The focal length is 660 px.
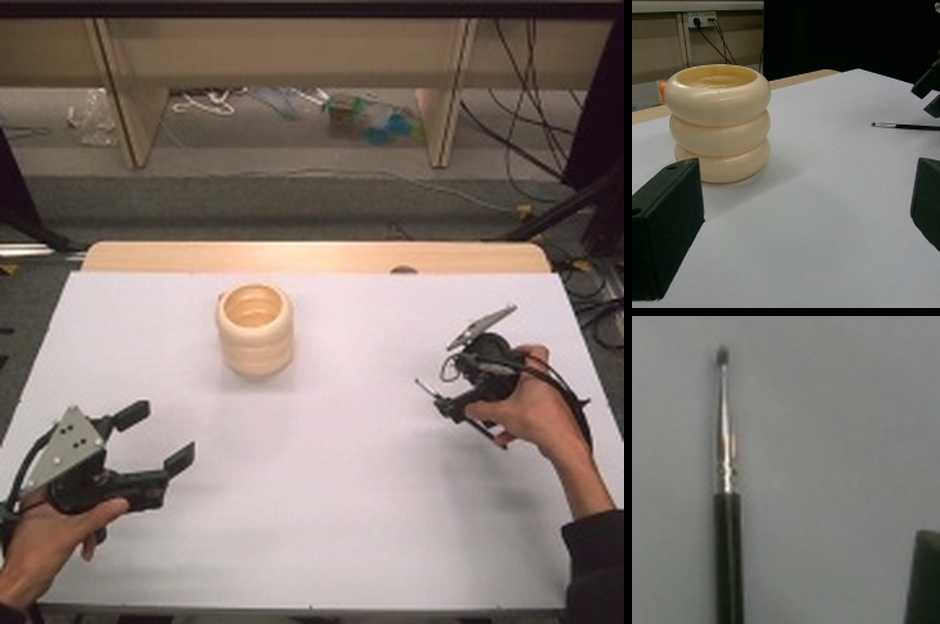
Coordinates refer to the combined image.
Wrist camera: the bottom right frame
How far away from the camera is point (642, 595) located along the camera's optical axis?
0.14 meters

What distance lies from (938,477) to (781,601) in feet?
0.16

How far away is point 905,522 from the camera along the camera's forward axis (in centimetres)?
16.0

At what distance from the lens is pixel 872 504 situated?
0.522 feet

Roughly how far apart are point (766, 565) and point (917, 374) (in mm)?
61

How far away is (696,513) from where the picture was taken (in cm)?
14.9

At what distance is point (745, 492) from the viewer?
153 mm

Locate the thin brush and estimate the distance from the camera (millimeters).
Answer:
[730,622], 142 millimeters

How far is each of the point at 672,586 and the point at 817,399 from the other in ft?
0.19

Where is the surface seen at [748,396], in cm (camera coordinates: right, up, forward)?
(-1.0, 1.7, 16.0)

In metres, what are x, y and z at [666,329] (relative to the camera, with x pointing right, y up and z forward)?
(-0.029, 0.034, 0.160)

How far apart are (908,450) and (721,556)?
5.2 centimetres

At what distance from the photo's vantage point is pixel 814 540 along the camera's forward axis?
0.15m

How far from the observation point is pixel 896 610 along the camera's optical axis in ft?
0.50

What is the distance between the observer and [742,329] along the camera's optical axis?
0.16m
